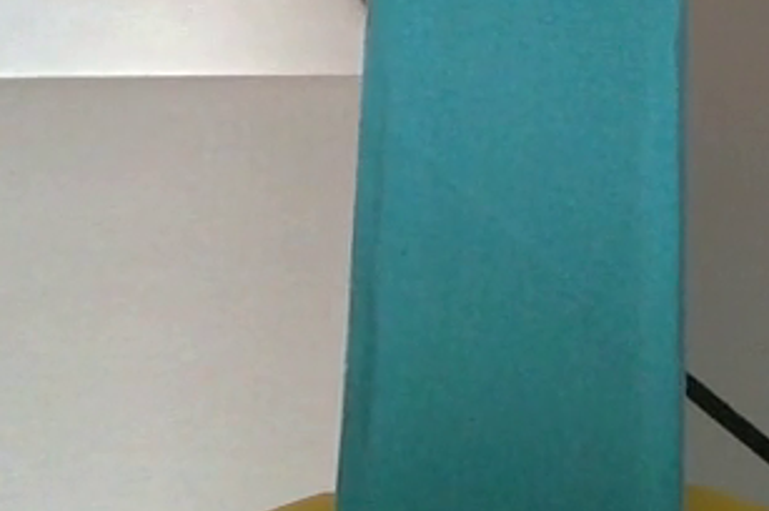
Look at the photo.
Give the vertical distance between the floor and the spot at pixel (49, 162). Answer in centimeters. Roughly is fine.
0 centimetres

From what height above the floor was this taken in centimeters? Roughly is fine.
21 centimetres

